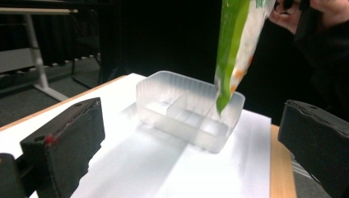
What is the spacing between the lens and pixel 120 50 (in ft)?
4.079

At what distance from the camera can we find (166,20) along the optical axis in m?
0.920

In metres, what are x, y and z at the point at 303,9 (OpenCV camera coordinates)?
(0.194, -0.132, 0.262)

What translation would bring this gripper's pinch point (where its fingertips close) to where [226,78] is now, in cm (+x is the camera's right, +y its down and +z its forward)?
(5.0, -3.0, 9.4)

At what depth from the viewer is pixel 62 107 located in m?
0.443

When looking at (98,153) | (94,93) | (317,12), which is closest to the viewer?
(317,12)

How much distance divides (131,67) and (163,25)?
41.8 centimetres

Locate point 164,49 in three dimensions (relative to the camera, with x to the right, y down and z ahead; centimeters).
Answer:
(-4.7, -27.2, 98.0)

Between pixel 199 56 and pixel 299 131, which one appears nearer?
pixel 299 131

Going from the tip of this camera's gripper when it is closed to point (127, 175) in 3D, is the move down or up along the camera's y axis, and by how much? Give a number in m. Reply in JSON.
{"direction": "down", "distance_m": 0.124}

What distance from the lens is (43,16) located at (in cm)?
189.2

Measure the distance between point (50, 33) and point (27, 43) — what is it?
1.528 feet

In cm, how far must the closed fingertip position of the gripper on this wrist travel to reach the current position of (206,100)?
37.1

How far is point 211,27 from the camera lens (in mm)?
781

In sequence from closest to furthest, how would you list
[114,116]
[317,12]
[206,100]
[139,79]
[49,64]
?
[317,12] → [114,116] → [206,100] → [139,79] → [49,64]

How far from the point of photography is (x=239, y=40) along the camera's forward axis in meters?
0.187

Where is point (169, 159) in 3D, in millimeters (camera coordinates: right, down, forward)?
(-7, 117, 348)

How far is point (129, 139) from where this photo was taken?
15.00 inches

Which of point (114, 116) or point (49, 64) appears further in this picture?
point (49, 64)

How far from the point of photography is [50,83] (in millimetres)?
1838

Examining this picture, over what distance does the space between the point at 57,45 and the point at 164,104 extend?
222.6 centimetres

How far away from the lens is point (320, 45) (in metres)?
0.277

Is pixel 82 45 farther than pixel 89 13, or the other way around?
pixel 82 45

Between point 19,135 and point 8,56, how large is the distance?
1487mm

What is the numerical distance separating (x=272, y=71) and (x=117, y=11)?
3.278 ft

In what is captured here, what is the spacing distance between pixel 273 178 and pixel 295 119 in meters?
0.345

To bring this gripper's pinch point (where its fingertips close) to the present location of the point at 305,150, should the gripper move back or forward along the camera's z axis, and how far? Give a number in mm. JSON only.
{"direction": "back", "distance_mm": 39}
